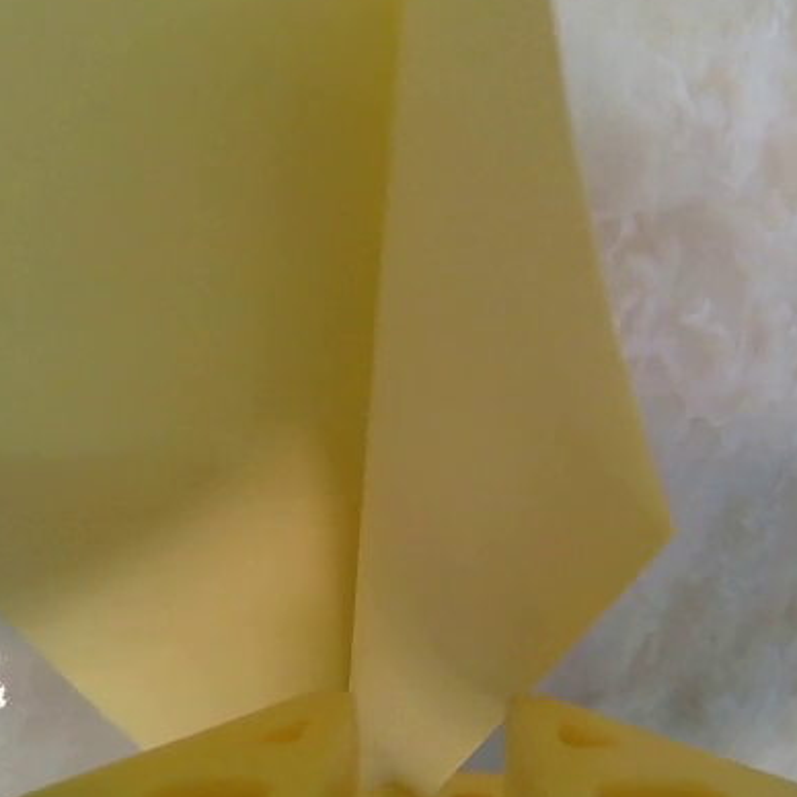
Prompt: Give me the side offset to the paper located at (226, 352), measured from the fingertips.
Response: Lining my fingers up with the paper located at (226, 352) takes a sideways move of 31 mm to the left.

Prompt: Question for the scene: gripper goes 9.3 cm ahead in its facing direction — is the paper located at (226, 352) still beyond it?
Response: No.

